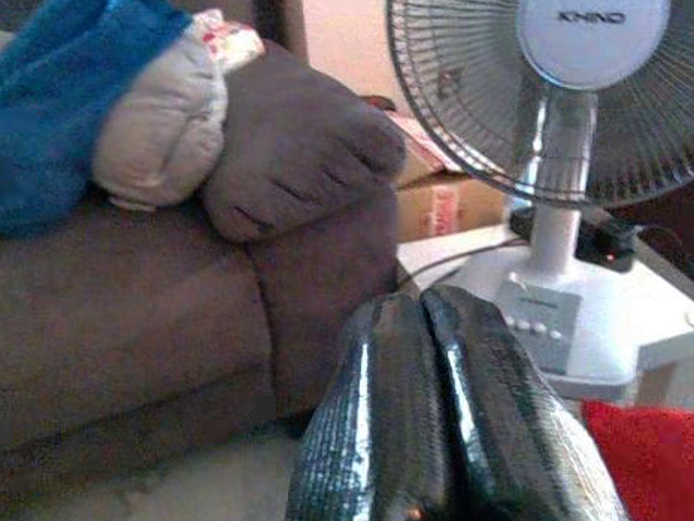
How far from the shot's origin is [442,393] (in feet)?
0.232

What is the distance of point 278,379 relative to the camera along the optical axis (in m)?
0.944

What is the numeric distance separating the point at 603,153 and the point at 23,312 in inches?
27.01

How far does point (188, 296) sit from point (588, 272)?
528 millimetres

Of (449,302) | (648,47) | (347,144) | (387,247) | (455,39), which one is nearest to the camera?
(449,302)

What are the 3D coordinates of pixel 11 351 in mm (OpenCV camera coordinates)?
(-406, 111, 745)

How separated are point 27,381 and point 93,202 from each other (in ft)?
0.871

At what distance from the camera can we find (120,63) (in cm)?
79.7

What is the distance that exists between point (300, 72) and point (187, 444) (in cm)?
61.5

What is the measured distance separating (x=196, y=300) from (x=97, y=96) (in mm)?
292

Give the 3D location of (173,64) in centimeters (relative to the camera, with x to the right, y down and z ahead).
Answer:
(-23.2, -26.3, 82.8)

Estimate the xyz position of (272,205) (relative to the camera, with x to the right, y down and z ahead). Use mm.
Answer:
(-94, -70, 773)

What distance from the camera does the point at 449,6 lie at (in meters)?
0.534

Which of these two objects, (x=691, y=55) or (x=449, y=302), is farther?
(x=691, y=55)

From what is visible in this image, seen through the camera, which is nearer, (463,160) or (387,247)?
(463,160)

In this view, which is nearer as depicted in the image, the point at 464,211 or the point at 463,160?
the point at 463,160

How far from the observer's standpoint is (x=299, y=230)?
2.704 ft

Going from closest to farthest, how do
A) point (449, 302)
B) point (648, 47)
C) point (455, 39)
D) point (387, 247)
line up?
point (449, 302) → point (648, 47) → point (455, 39) → point (387, 247)

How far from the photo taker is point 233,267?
826 mm

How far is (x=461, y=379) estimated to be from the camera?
69 mm

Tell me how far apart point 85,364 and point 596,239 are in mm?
720

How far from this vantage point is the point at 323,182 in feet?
2.552

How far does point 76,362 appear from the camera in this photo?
76.7cm
